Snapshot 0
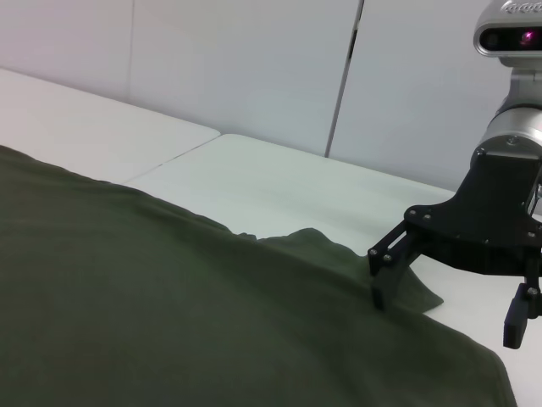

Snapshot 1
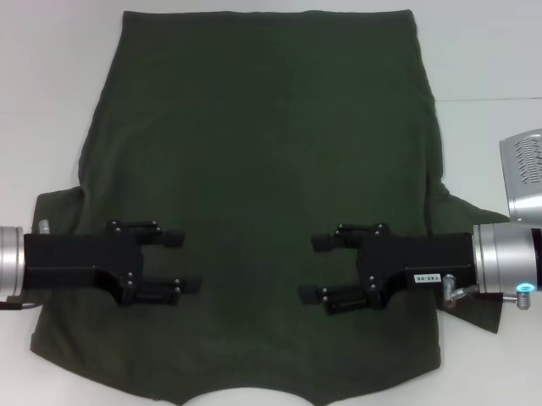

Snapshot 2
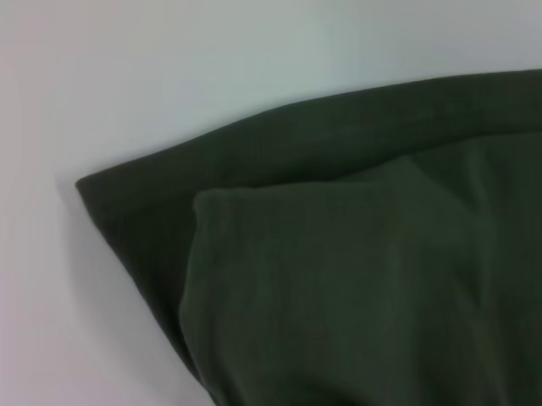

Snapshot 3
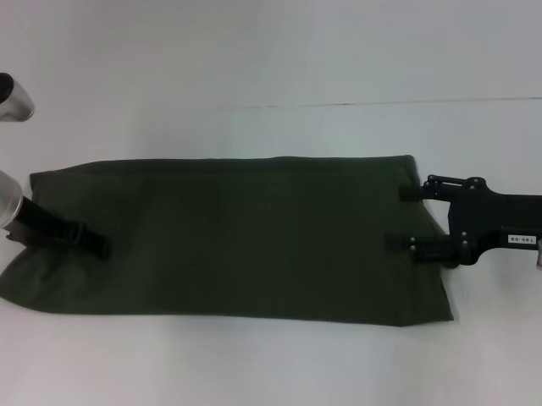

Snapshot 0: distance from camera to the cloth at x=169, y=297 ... 40.5 centimetres
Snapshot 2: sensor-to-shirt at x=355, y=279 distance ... 21.9 centimetres
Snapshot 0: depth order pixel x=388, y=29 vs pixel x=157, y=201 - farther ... pixel x=388, y=29
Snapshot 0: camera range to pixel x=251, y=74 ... 80.2 centimetres
